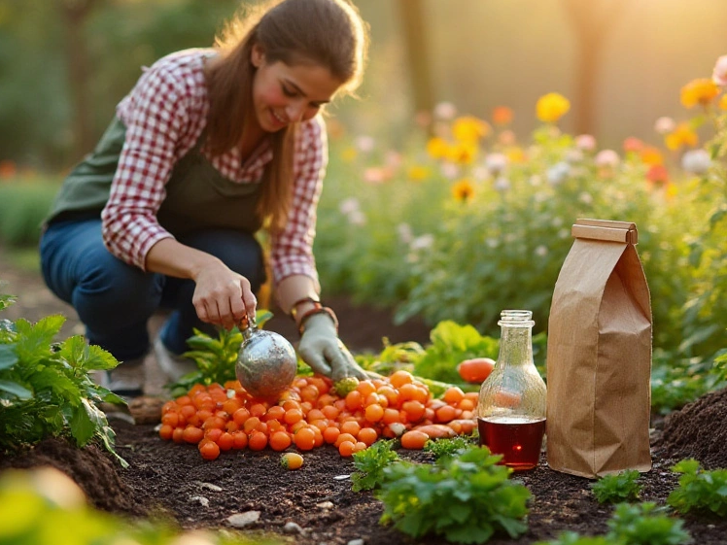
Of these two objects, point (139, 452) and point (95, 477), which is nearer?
point (95, 477)

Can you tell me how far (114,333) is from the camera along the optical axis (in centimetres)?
366

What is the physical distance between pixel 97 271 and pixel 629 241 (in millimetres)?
1849

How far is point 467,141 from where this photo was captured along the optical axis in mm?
5525

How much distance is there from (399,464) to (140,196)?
156 centimetres

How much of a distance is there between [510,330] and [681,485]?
0.57 meters

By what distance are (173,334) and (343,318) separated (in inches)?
81.9

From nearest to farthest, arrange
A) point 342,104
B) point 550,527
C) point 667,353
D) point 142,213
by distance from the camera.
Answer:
point 550,527 < point 142,213 < point 667,353 < point 342,104

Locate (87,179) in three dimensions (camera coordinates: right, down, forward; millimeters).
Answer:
(-1031, -349, 3812)

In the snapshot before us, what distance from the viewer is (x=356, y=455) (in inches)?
102

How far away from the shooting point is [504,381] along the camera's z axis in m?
2.59

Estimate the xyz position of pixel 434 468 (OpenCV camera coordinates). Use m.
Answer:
(0.15, 0.42, 2.20)

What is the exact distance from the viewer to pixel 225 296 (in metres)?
2.95

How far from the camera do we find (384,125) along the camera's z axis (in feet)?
36.3

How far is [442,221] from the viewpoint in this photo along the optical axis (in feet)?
19.4

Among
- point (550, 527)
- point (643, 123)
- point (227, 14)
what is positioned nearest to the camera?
point (550, 527)

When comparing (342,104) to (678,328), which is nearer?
(678,328)

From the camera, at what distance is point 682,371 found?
3.78 m

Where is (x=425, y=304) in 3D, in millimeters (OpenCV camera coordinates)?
(307, 159, 5036)

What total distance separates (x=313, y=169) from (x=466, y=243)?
1.28 m

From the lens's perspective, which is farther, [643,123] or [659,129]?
[643,123]

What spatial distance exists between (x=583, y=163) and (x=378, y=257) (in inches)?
72.1

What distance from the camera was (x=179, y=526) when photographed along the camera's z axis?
240cm
